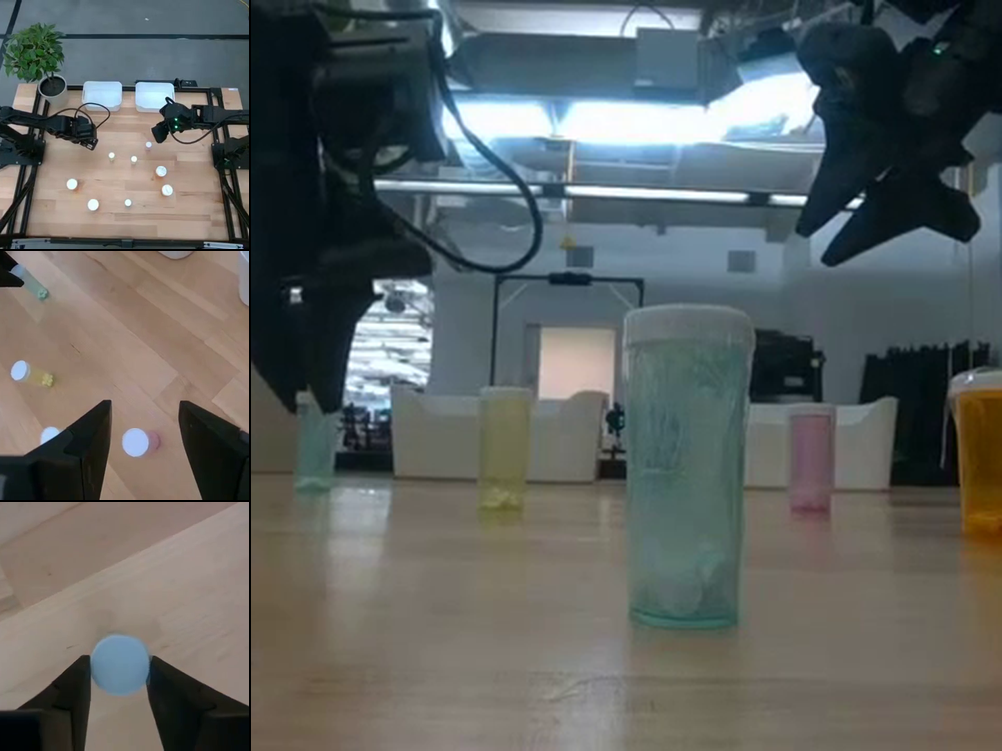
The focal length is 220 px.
Is the spot at column 48, row 514 or is the small bluish bottle seen at column 119, row 664 the farther one from the camera? Answer in a sentence.
Answer: The spot at column 48, row 514 is the more distant one.
What's the depth of the spot at column 229, row 672 in this frame? Tell me briefly.
Answer: Close to 6.8 in.
i need the depth for the spot at column 223, row 611
Tell me briefly.
Answer: Depth: 6.6 in.
Please estimate how far the spot at column 231, row 608 lies from the small bluish bottle seen at column 119, row 664. Tell me briefly.
Answer: 4.3 in
The spot at column 134, row 566 — depth? Answer in a sentence.
Answer: It's roughly 6.3 in from the lens.
What's the depth to the spot at column 225, row 636? Answer in a sentence.
Answer: The camera is 6.7 in from the spot at column 225, row 636.
If I'm looking through this camera, how far away is the spot at column 231, row 608? Tell me briefly.
Answer: 6.7 in.
Camera-to-spot at column 234, row 638 range? Answer in a sentence.
Answer: The camera is 6.7 in from the spot at column 234, row 638.
